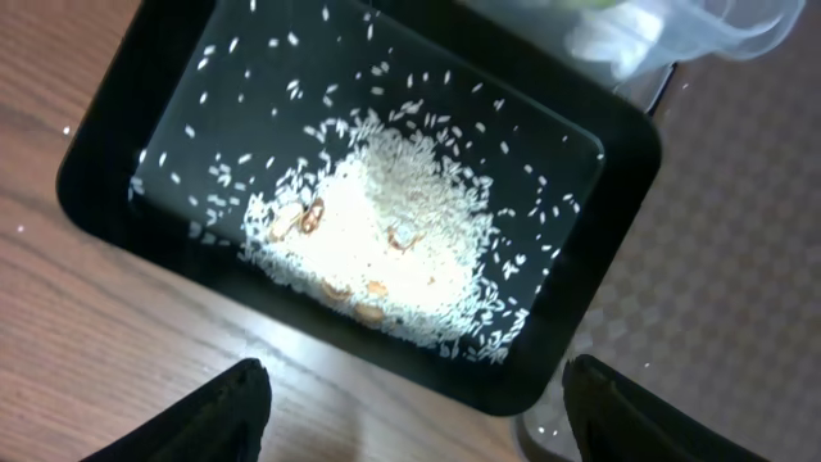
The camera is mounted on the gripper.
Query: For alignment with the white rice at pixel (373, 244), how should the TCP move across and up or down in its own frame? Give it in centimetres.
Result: 2.3 cm to the left; 4.4 cm down
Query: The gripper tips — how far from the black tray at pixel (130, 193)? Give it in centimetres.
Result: 21.9 cm
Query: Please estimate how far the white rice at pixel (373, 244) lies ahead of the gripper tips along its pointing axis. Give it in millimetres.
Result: 149 mm
